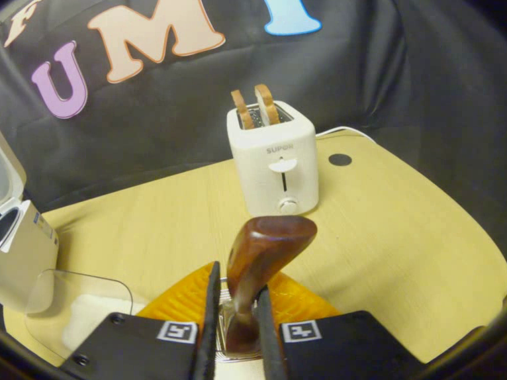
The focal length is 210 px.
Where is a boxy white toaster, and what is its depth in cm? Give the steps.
Pixel: (273, 147)
Edge pixels: (233, 156), (316, 144)
Size in pixels = √((316 − 233)² + (156 − 144)²) = 84 px
Physical size ≈ 11.7 cm
Depth = focal length × physical size / size in pixels = 210 × 11.7 / 84 = 29.2 cm
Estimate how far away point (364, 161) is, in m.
0.428
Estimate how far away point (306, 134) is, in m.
0.268
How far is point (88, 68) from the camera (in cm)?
45.1
